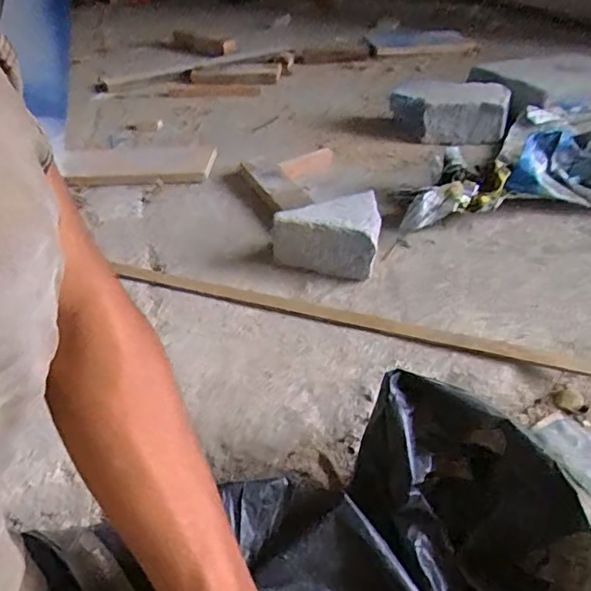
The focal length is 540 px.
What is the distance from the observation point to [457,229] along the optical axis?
2.502ft

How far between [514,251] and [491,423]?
385 millimetres

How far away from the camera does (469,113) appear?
0.954 meters

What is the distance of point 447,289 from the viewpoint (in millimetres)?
663

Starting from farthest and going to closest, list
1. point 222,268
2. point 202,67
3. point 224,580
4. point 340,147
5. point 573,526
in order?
1. point 202,67
2. point 340,147
3. point 222,268
4. point 573,526
5. point 224,580

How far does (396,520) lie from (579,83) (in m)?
1.035

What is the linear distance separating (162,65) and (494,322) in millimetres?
1177

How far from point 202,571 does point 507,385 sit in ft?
1.217

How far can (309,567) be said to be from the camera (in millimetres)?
372

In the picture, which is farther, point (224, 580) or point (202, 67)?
point (202, 67)

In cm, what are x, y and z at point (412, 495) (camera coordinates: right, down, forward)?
(8.5, 14.6, 39.4)

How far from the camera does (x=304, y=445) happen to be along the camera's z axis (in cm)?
52.1

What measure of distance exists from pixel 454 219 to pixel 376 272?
0.158 metres

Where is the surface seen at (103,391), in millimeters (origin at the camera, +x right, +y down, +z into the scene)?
(-111, 55, 312)

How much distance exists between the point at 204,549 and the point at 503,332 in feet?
1.385

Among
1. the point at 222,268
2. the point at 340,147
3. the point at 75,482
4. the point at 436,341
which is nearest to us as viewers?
the point at 75,482

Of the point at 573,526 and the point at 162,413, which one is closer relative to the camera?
the point at 162,413

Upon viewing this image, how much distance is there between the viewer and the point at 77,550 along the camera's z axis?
418 millimetres

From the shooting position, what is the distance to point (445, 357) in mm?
574

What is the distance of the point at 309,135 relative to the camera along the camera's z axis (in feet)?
3.624

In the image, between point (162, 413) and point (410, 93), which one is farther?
point (410, 93)

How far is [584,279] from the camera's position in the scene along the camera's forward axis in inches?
26.31

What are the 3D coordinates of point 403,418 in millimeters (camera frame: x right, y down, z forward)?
(80, 91, 403)
